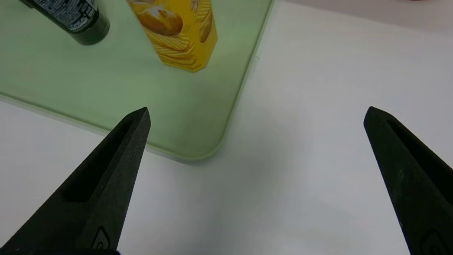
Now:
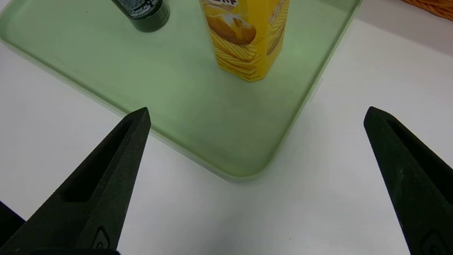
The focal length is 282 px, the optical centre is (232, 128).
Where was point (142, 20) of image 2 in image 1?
[83, 33]
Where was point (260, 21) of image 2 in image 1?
[182, 9]
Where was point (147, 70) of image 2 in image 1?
[96, 79]
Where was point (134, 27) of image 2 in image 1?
[77, 42]
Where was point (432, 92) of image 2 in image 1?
[354, 51]
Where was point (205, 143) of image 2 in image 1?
[161, 134]
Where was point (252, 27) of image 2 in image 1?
[177, 16]
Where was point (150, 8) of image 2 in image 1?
[87, 20]
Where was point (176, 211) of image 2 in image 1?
[144, 203]
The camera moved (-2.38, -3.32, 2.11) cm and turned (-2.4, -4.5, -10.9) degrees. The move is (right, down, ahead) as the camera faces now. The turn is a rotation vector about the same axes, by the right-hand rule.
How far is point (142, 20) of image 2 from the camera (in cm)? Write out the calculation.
Same point in image 1: (83, 33)
Lens distortion: small
With the camera's turn undone = (83, 33) rotated by (2.4, 4.5, 10.9) degrees = (129, -1)
Shift in y = -1 − 20 = -21 px
Pixels from centre = -1 − 128 = -129 px
Depth = (focal length × move down − pixels from centre × move ahead) ÷ shift = (282 × (-3.32) − (-129) × 2.11) ÷ (-21) = (-936.24 − (-272.19)) ÷ (-21) = -664.05 ÷ (-21) = 31.6 cm
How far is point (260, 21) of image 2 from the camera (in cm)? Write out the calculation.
Same point in image 1: (182, 9)
Lens distortion: small
With the camera's turn undone = (182, 9) rotated by (2.4, 4.5, 10.9) degrees = (228, -9)
Shift in x = 228 − 260 = -32 px
Pixels from centre = 228 − 232 = -4 px
Depth = (focal length × move right − pixels from centre × move ahead) ÷ shift = (282 × (-2.38) − (-4) × 2.11) ÷ (-32) = (-671.16 − (-8.44)) ÷ (-32) = -662.72 ÷ (-32) = 20.7 cm
